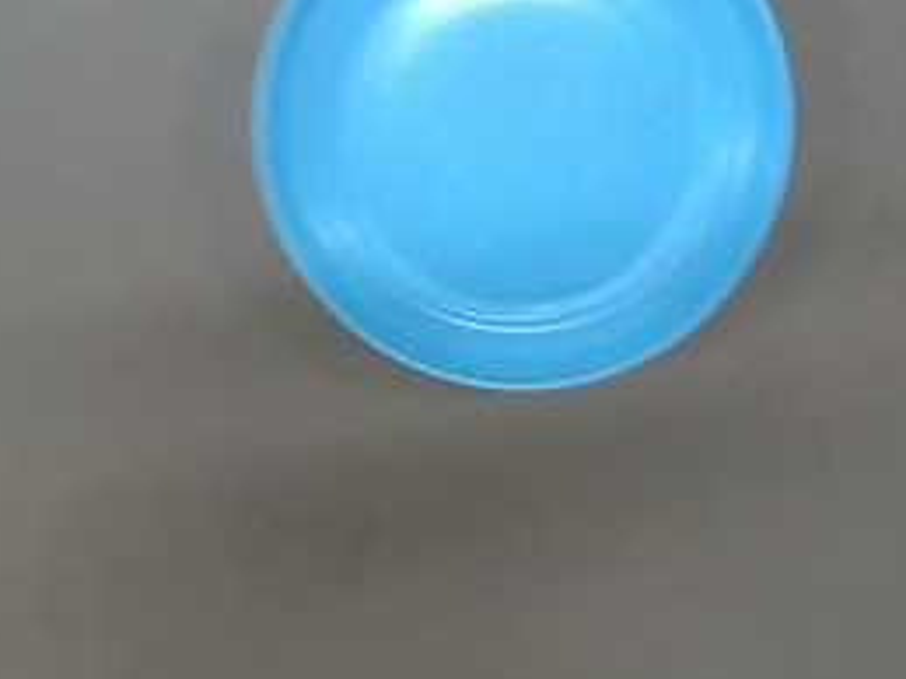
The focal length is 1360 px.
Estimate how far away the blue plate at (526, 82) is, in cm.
49.7
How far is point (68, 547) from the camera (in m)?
0.56
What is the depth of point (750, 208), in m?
0.51
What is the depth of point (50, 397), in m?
0.54
